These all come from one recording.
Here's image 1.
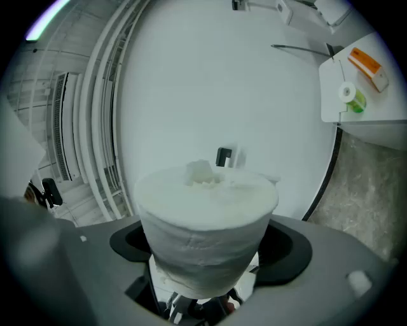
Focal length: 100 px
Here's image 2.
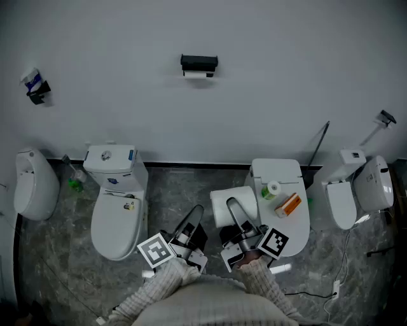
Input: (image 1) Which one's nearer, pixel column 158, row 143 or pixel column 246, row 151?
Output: Pixel column 246, row 151 is closer to the camera.
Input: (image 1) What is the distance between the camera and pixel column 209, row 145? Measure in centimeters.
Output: Maybe 50.6 cm.
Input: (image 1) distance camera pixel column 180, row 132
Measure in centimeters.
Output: 56.5 cm.
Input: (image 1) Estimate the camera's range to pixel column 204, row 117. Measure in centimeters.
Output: It's 48.6 cm away.
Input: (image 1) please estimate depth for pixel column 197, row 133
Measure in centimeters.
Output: Estimated at 52.0 cm.
